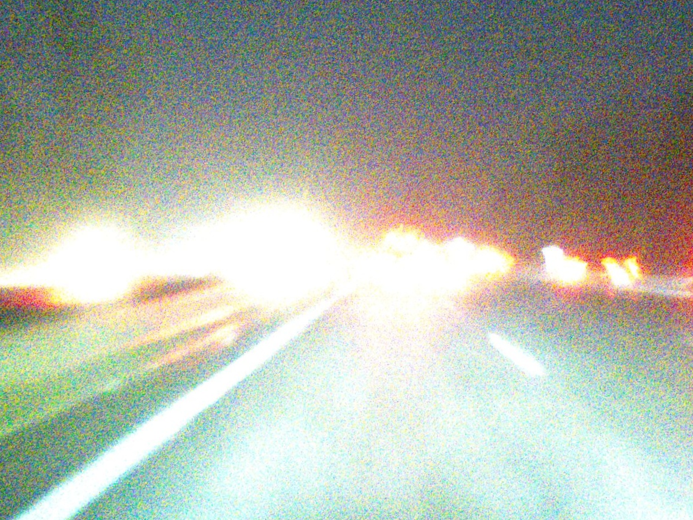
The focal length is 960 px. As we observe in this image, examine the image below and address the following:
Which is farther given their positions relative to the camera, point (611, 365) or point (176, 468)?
point (611, 365)

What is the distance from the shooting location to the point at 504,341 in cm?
1679

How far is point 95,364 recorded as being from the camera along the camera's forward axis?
10.9 metres

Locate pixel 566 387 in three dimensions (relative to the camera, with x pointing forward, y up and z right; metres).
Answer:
(11.17, -1.44, 2.60)

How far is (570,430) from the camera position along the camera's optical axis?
8277mm

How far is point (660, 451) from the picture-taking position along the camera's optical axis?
7.47 meters

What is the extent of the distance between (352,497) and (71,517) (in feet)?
5.63

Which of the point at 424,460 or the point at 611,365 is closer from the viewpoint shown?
the point at 424,460

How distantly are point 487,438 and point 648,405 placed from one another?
2.78m

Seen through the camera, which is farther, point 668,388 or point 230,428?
point 668,388

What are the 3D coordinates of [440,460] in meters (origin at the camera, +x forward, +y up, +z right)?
(7.27, -1.46, 0.71)

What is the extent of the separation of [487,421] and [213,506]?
3.66 m

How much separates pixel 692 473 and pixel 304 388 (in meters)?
5.33

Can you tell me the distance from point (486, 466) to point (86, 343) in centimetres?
521

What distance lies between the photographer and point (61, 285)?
15204 millimetres

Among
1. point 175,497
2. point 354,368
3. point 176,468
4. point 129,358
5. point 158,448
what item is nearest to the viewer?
point 175,497

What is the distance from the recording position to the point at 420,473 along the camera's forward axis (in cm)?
689

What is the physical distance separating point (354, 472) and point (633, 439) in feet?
8.69

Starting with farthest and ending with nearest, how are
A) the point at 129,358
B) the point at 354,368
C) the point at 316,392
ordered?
the point at 354,368, the point at 129,358, the point at 316,392

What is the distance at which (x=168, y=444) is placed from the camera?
25.9 ft

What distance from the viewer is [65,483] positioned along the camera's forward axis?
6617mm

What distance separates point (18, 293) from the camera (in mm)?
13629

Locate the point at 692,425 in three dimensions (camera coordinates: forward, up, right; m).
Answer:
(8.85, -1.49, 3.27)
